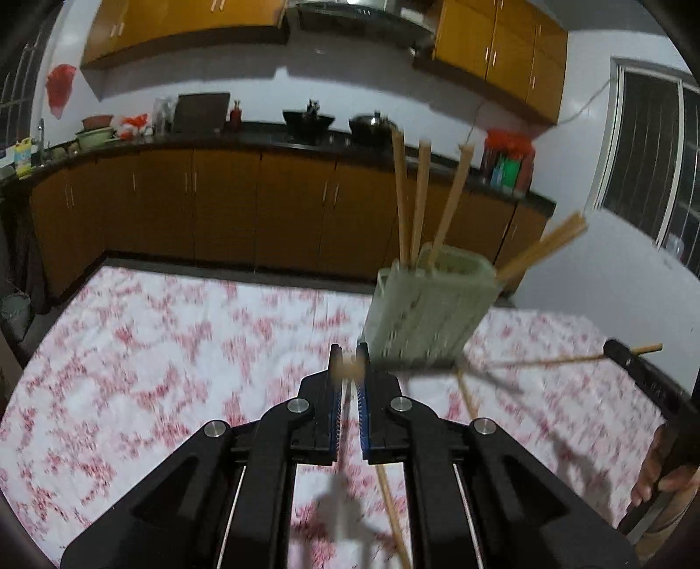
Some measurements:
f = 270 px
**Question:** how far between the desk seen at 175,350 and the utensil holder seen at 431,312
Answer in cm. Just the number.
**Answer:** 29.6

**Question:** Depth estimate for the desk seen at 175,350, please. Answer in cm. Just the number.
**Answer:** 26.6

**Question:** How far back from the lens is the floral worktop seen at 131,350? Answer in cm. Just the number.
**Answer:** 24.0

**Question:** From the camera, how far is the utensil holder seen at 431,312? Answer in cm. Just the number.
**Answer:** 27.2

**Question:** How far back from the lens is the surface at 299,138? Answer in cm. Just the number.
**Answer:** 136.4

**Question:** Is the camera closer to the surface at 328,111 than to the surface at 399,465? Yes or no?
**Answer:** No.

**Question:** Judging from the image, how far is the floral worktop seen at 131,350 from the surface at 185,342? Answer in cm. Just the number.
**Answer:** 7.7

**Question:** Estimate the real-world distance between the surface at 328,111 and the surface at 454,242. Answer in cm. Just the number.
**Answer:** 121.8

